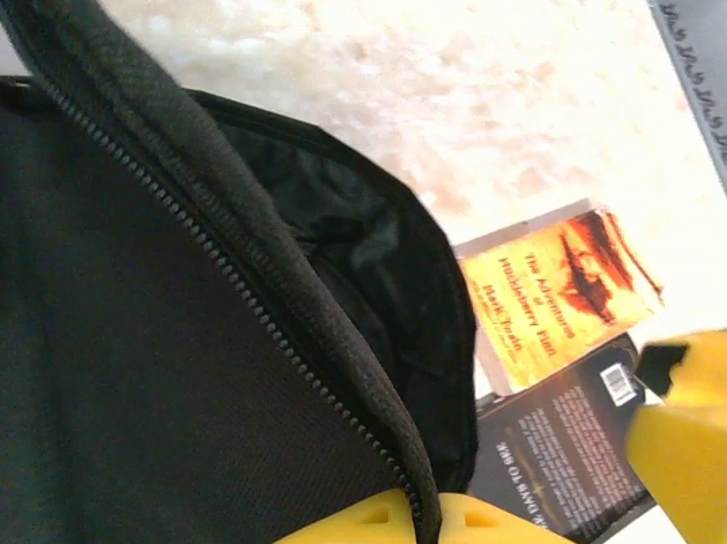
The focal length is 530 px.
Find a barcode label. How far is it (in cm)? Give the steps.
Location: (614, 377)
Endpoints: (610, 368), (627, 402)
Size in the image = √((627 - 610)² + (402 - 368)²) = 38 px
Actual size ≈ 3.1 cm
Depth = focal length · actual size / size in the image = 530 · 3.1 / 38 = 43.2 cm
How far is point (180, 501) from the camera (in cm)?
28.2
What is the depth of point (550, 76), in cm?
50.1
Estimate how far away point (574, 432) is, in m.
0.414
